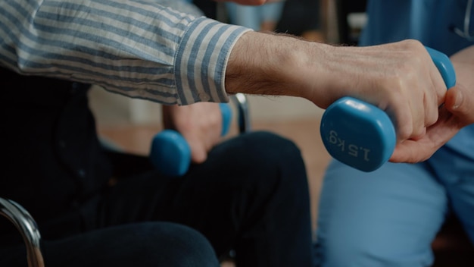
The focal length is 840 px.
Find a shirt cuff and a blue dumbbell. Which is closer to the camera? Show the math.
Shirt cuff: at (204, 61), depth: about 98.4 cm
Blue dumbbell: at (368, 126), depth: about 87.7 cm
Depths: 87.7 < 98.4
Closer to the camera: blue dumbbell
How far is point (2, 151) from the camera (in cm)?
119.7
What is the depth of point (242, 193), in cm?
125.2
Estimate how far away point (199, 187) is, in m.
1.280
